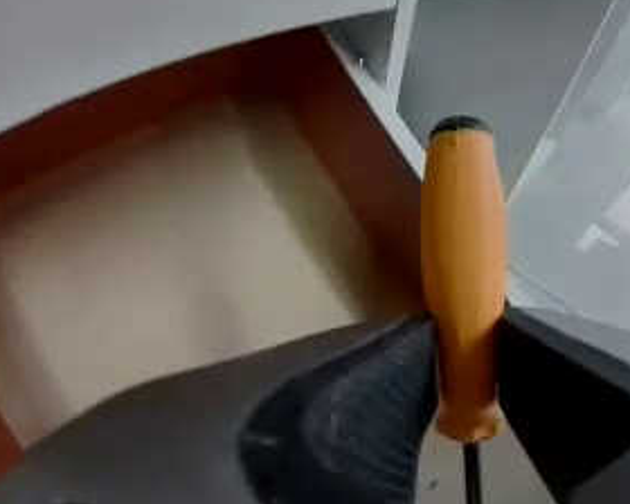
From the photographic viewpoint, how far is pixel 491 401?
105 mm

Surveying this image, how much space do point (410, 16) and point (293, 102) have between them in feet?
0.392

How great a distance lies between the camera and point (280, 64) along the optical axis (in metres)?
0.231

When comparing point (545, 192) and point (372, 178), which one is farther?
point (545, 192)

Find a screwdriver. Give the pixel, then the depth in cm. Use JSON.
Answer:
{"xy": [464, 271], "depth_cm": 9.4}

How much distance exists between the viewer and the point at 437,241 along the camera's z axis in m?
0.097

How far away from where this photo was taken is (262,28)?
0.108 m

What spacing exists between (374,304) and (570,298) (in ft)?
2.470

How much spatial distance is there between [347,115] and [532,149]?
0.661 m

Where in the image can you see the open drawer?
[145, 248]

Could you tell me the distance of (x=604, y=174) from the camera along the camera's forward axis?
2.943 ft

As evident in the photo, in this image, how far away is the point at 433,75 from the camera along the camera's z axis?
29.69 inches

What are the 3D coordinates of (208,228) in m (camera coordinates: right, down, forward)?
(-0.073, -0.014, 0.249)

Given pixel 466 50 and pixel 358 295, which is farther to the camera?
pixel 466 50

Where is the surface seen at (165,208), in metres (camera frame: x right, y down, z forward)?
(-0.103, -0.026, 0.247)

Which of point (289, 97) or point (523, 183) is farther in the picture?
point (523, 183)

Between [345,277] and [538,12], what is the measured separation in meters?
0.616

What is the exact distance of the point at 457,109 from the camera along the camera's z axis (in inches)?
29.72

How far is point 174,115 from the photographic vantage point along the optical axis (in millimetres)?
249
